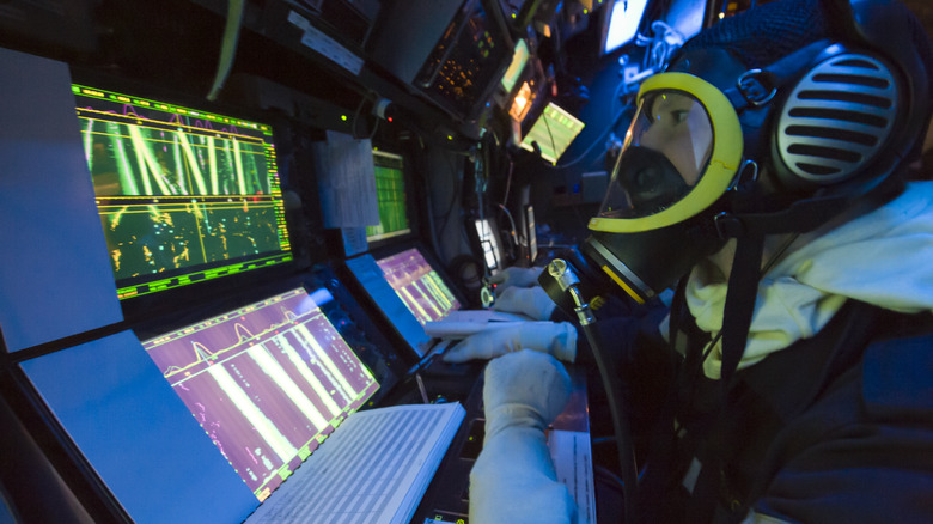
How far does the paper document located at (470, 323) lie from the point of view of this shot? No need to be exact.
Its depth is about 766mm.
How far would I have to move to get from the yellow mask rim located at (714, 166) to the computer monitor located at (264, 381) in a straight line? No need to be exact.
Somewhere around 641mm.
Check whether the distance from the camera to the white glove located at (517, 341) is below 1400mm. Write 1 for yes and 0 for no.
1
What's the camera depth reading for the black mask strap located at (741, 303)? No need to be exact.
About 469mm.
Less than 280mm between the lens and the yellow mask rim located at (714, 166)? Write 1 for yes and 0 for no.
0
